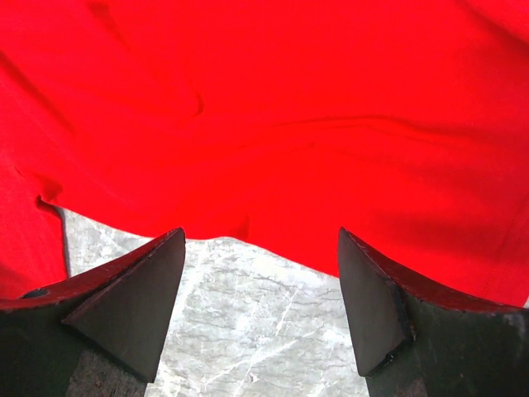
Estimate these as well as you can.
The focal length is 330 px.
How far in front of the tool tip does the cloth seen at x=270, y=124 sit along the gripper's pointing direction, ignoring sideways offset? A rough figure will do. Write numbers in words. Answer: three inches
